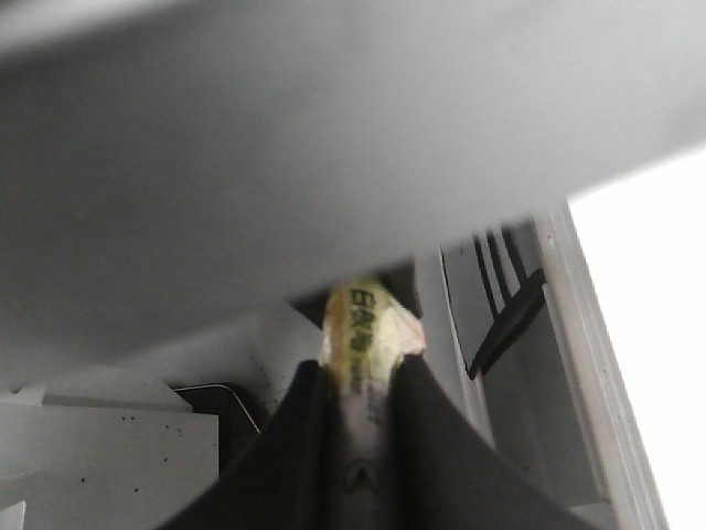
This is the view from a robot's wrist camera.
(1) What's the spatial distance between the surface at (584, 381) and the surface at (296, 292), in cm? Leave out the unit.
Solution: 21.4
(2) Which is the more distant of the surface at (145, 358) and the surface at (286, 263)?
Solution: surface at (145, 358)
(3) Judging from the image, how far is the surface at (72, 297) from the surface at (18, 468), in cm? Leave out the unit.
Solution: 54.2
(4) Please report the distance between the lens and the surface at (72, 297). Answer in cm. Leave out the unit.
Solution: 6.4
